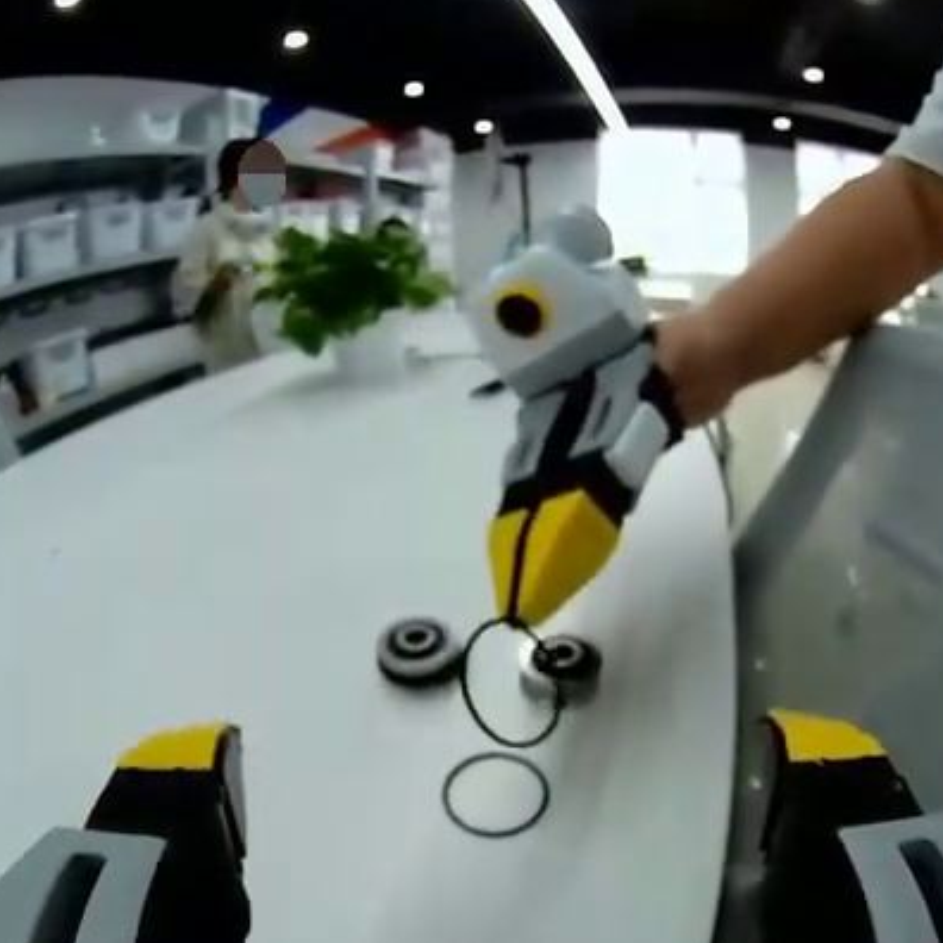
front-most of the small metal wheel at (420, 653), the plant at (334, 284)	small metal wheel
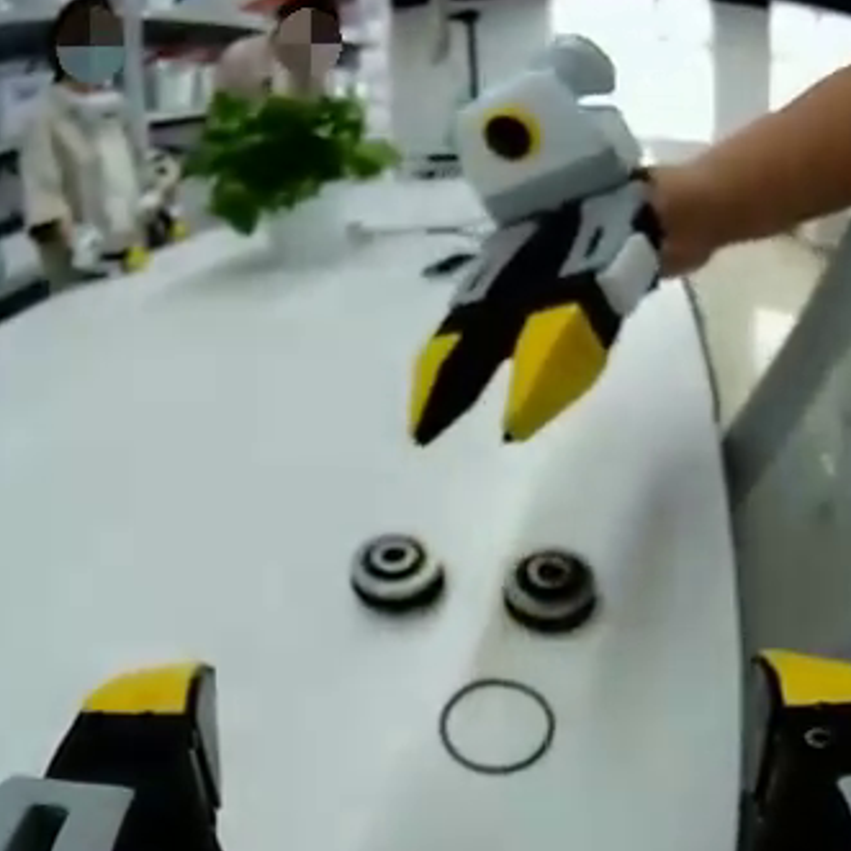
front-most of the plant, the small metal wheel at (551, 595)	small metal wheel
